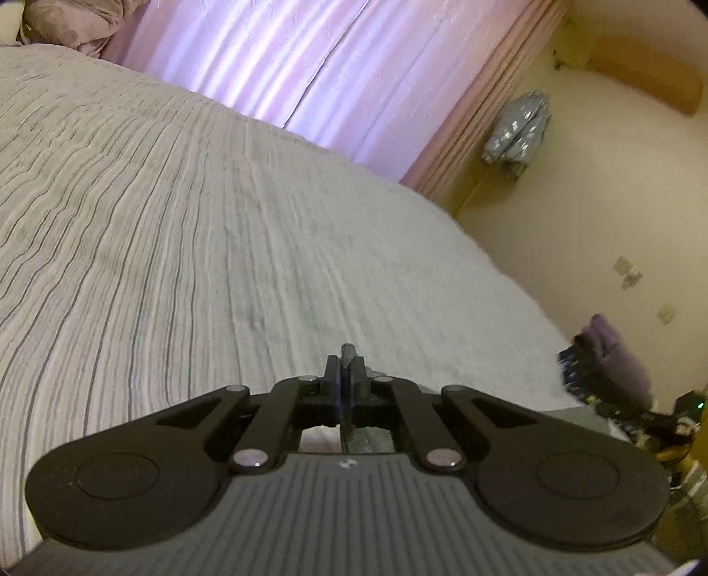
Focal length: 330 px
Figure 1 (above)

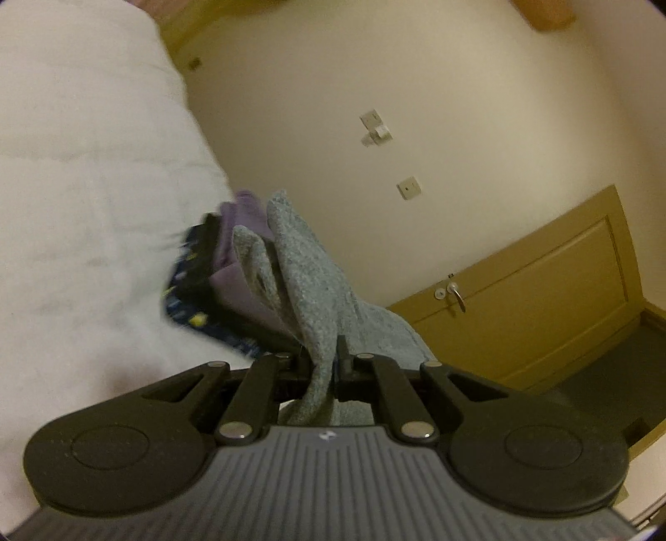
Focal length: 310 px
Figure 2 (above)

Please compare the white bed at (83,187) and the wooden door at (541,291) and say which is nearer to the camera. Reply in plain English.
the white bed
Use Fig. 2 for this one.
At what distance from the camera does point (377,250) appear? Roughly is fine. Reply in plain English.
Maybe 1.59m.
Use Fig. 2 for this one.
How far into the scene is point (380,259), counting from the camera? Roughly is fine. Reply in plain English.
Close to 1.60m.
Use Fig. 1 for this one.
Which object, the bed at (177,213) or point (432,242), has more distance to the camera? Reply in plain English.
Probably point (432,242).
